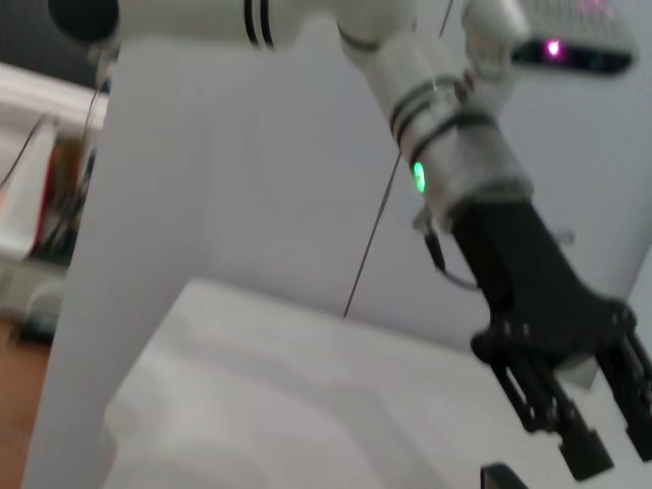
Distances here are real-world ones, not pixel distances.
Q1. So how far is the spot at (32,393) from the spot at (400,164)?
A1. 137.3 cm.

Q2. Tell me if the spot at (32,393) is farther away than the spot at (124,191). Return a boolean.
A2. True

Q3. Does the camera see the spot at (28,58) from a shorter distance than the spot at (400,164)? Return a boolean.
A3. False

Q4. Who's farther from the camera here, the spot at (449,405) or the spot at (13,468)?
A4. The spot at (13,468).

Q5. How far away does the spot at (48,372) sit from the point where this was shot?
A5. 90.7 cm.

